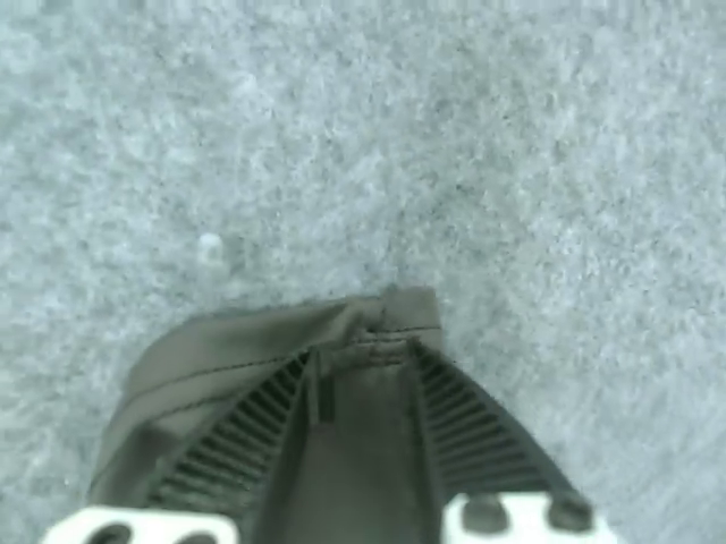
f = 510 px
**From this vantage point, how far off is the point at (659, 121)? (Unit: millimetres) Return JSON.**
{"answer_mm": 164}

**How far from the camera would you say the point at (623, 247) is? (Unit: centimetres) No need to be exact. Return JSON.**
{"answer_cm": 17}

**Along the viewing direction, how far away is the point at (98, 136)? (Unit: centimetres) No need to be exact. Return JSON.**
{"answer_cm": 10}

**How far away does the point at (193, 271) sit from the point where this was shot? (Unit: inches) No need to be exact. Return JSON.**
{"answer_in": 5}

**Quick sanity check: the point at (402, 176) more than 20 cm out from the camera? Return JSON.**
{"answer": false}

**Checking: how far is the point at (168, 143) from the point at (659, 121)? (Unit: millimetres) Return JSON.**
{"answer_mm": 148}

